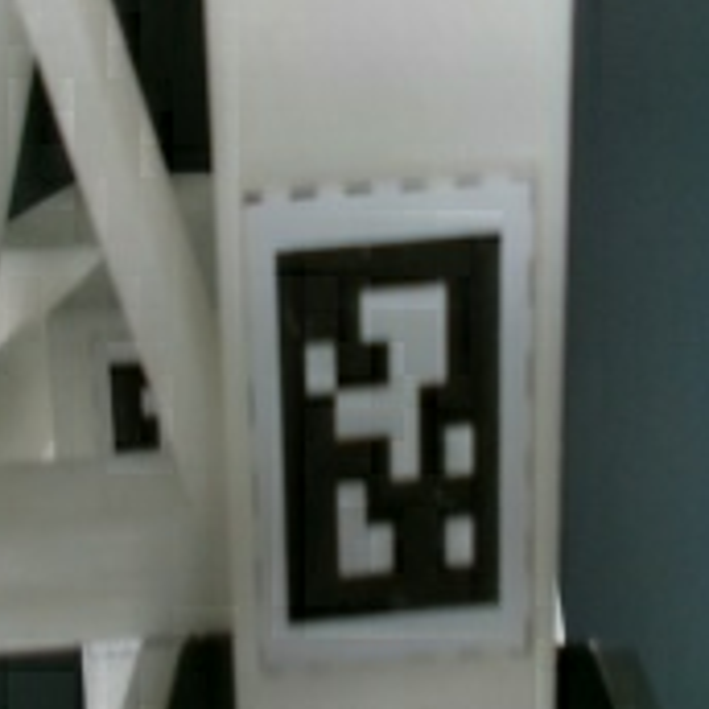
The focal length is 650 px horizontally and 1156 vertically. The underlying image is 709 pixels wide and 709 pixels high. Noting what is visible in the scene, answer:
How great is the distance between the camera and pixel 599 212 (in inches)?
8.05

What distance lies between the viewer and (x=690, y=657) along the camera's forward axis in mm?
228

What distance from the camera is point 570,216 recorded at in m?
0.20

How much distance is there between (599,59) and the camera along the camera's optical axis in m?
0.20

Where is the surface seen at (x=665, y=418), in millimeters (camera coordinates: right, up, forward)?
(101, -12, 215)

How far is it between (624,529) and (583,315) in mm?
45

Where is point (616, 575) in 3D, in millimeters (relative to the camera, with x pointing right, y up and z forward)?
(88, -42, 222)

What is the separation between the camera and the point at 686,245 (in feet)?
0.68

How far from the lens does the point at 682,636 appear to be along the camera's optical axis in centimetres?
22.7

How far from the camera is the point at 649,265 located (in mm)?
207

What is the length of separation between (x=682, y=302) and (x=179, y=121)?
0.525 feet

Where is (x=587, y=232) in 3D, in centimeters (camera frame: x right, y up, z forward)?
(7.3, 2.1, 20.5)

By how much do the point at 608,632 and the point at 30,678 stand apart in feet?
0.64

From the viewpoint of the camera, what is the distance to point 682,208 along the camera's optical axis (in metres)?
0.20

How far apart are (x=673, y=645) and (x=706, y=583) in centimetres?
1.6

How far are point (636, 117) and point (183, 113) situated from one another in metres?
0.14

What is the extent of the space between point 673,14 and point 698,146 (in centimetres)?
2.4

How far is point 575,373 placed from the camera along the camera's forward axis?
0.21m
